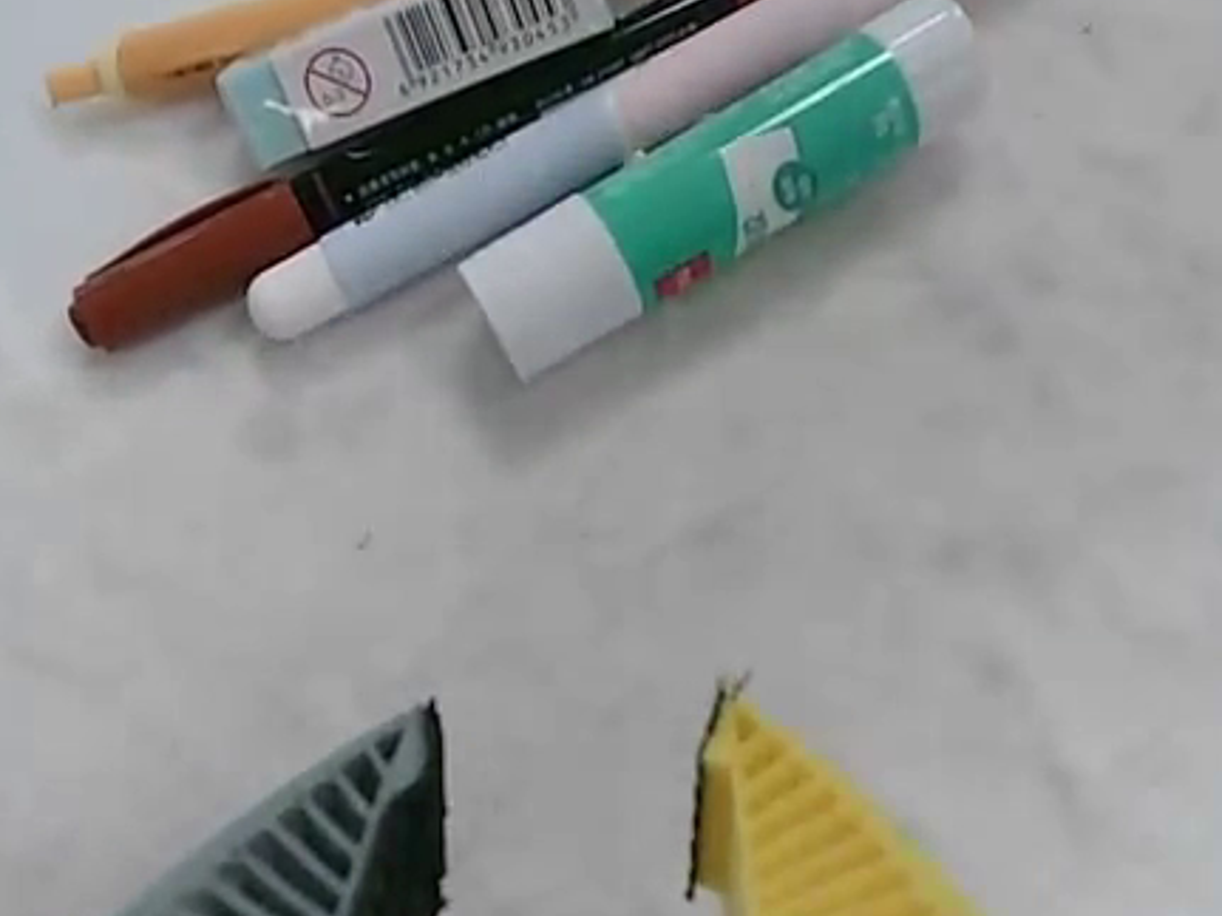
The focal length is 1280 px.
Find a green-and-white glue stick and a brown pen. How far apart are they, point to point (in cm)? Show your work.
Green-and-white glue stick: at (732, 180), depth: about 19.1 cm
Brown pen: at (197, 270), depth: about 20.9 cm
Offset across the image: about 8.5 cm
Depth offset = 20.9 - 19.1 = 1.8 cm
Distance = sqrt(offset across the image^2 + depth offset^2) = sqrt(8.5^2 + 1.8^2) = 8.7 cm
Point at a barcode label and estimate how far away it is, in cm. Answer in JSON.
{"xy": [435, 32], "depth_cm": 20.7}
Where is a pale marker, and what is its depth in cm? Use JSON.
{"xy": [619, 134], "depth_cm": 20.9}
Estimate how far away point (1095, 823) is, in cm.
17.8
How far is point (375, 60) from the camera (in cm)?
20.8
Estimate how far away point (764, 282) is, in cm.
20.3
